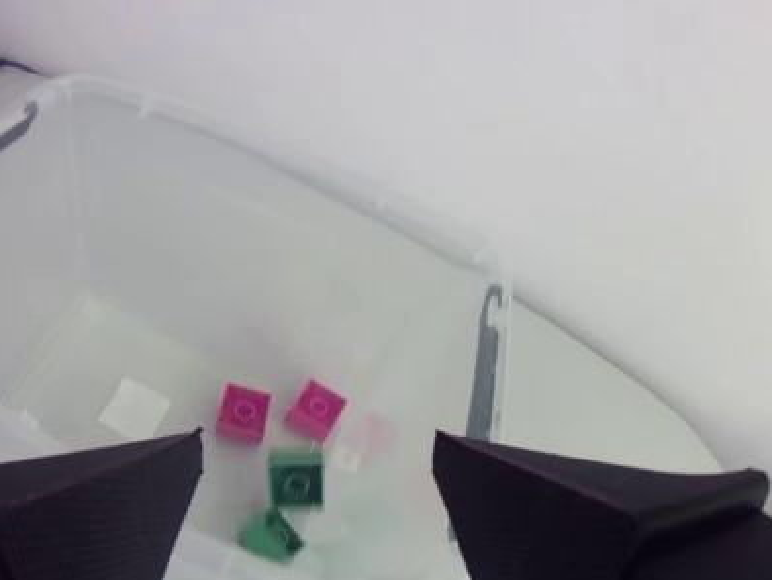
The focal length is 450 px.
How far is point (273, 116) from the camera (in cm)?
46.8
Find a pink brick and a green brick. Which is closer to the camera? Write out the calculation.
Pink brick: pixel (312, 418), depth ≈ 30.3 cm
Green brick: pixel (294, 465), depth ≈ 24.4 cm
Comparison: 24.4 < 30.3
Closer: green brick
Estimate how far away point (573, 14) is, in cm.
26.5
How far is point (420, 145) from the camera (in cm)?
42.6
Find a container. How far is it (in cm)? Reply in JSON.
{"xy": [126, 261], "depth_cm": 29.5}
